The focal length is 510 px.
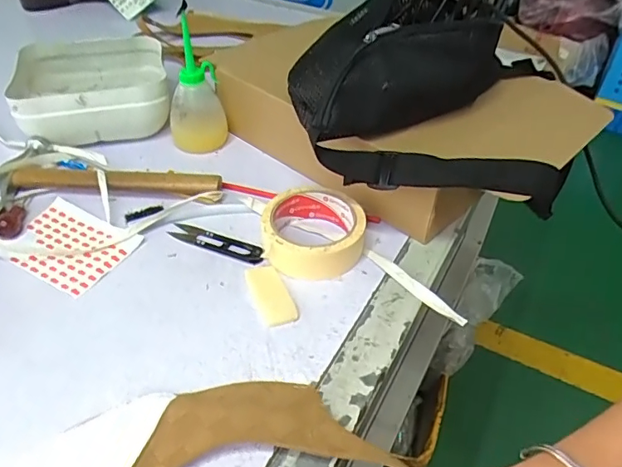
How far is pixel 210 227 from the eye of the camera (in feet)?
1.678

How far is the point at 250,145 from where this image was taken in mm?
624

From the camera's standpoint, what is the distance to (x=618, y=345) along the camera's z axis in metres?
1.597

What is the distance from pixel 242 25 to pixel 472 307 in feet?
2.213

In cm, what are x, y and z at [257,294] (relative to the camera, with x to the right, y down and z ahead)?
(-4.6, 5.3, 44.3)

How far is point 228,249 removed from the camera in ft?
1.599

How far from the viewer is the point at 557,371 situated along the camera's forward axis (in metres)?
1.272

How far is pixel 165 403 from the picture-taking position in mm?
357

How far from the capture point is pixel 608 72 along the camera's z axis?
1.914 m

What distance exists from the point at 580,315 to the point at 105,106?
1499mm

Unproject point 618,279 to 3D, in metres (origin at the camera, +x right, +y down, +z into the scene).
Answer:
(0.896, 0.134, 1.484)

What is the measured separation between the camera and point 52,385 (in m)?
0.379

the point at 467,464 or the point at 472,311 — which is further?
the point at 467,464

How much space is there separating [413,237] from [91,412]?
0.326 metres

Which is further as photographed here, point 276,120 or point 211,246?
point 276,120

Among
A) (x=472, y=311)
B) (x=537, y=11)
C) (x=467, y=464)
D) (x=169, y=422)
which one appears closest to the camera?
(x=169, y=422)

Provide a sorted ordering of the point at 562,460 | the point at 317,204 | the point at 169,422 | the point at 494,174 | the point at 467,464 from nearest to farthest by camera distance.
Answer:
1. the point at 562,460
2. the point at 169,422
3. the point at 494,174
4. the point at 317,204
5. the point at 467,464

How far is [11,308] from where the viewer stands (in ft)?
1.415

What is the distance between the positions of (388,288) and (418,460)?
515 mm

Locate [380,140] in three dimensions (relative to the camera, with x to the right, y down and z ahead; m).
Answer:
(0.066, -0.089, 0.485)

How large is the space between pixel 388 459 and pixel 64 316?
28.5 centimetres

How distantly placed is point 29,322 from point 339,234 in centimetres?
28.6

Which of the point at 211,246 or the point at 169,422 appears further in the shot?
the point at 211,246
